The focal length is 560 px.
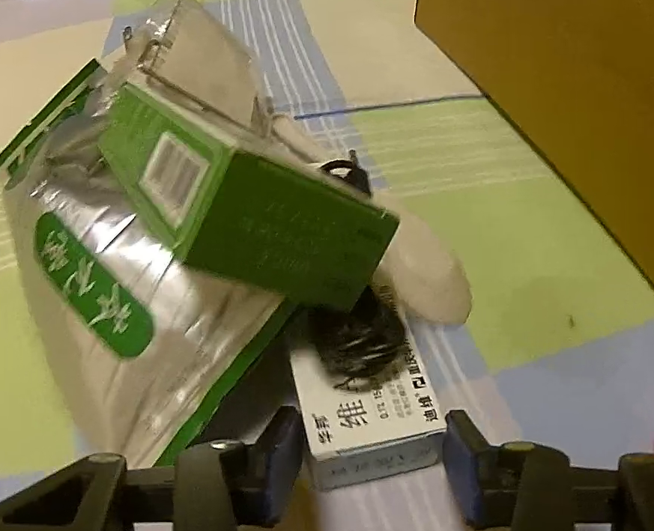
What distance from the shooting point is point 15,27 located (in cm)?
35.8

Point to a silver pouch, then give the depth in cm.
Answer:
[141,296], 16.8 cm

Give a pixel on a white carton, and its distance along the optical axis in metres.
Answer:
[373, 416], 0.158 metres

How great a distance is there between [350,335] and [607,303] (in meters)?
0.12

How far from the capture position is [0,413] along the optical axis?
0.577ft

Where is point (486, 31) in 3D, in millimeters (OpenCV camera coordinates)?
(88, -135, 295)

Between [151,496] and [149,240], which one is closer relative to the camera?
[151,496]

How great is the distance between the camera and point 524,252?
236 mm

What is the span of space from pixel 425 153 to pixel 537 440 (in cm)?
15.3

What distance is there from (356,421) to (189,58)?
17.0 centimetres

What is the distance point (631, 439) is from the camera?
179mm

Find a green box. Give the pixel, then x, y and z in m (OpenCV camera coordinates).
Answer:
(246, 206), at (-0.019, -0.014, 0.131)

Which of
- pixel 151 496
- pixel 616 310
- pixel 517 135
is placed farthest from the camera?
pixel 517 135

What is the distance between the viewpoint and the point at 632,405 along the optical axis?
0.19 m

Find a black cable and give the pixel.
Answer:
[358,333]

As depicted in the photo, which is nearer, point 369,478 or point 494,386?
point 369,478

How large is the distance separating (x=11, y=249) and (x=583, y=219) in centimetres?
26.8

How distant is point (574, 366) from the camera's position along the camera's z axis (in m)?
0.20

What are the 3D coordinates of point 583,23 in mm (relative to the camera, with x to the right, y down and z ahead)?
(113, -112, 221)

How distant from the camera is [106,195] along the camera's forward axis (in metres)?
0.19

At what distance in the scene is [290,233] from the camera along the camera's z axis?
14.0 centimetres
